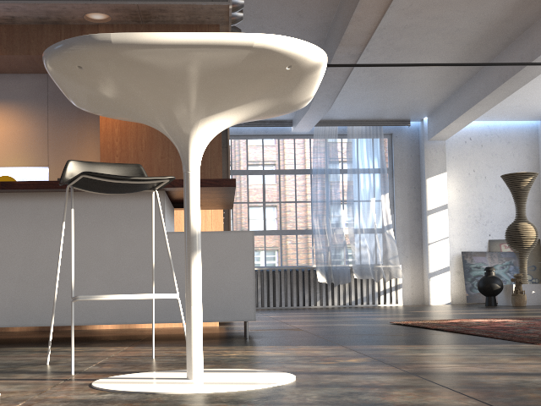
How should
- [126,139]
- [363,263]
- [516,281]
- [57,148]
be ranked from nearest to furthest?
[126,139] → [57,148] → [516,281] → [363,263]

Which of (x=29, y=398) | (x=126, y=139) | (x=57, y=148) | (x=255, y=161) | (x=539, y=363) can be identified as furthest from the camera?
(x=255, y=161)

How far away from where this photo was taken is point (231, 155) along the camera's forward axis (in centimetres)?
1618

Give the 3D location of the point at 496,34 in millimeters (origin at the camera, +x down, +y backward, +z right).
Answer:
(-2428, -11055, 3268)

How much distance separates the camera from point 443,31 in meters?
10.9

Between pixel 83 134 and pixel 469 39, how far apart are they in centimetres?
642

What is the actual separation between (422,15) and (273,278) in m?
7.01

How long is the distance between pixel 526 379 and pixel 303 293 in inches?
534

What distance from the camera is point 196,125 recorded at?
229 cm

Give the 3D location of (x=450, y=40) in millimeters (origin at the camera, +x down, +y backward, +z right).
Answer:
(-2387, -11259, 2658)

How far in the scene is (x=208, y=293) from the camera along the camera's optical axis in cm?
451

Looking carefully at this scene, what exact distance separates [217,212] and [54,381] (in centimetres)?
438

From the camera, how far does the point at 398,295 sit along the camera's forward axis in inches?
619

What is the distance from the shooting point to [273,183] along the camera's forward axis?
16.2 m

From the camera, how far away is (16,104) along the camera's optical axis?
724 centimetres

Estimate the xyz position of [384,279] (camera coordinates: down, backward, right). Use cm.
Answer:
(162, -1577, 241)

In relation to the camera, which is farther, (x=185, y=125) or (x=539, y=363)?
(x=539, y=363)

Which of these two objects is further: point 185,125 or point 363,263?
point 363,263

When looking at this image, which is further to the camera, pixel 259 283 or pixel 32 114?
pixel 259 283

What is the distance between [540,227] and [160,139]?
11985mm

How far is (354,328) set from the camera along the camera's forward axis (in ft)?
18.2

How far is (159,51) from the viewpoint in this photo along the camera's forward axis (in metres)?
2.00

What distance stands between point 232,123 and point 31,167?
5261 millimetres
